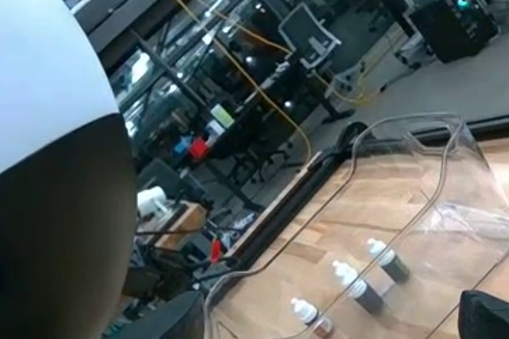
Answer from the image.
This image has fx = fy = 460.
Tell me the along-axis distance from the gripper's tips to the vial at (392,266). A rough figure will do. Answer in a sentence.
The approach depth from the fingertips to the vial at (392,266) is about 287 millimetres.
Give the distance from the end effector fingertips to the white cap at (305,311). A rough figure will do. Answer in a sentence.
Measured at the fingertips, my distance to the white cap at (305,311) is 340 millimetres.
How much left-right adjustment before the fingers are lined up with the vial at (392,266)? A rough figure will do. Answer in a sentence.
Measured sideways from the fingers, the position of the vial at (392,266) is 74 millimetres right.
